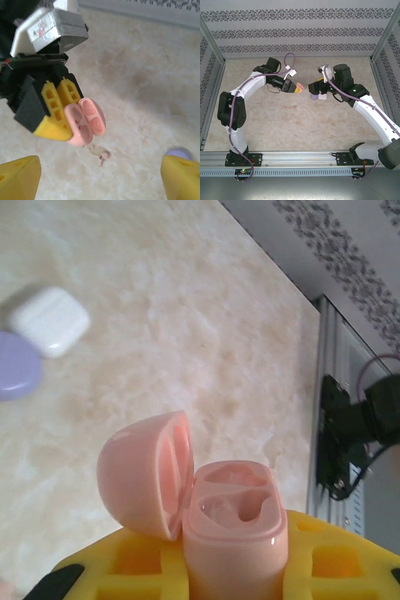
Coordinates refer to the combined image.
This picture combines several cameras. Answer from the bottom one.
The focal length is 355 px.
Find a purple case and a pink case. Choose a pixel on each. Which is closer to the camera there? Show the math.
Purple case: pixel (0, 366), depth ≈ 23.0 cm
Pink case: pixel (236, 533), depth ≈ 6.0 cm
Depths: 6.0 < 23.0
Closer: pink case
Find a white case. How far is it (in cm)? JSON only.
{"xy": [49, 319], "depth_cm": 26.5}
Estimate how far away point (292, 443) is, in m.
0.46
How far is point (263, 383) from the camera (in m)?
0.46
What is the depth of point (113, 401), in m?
0.30
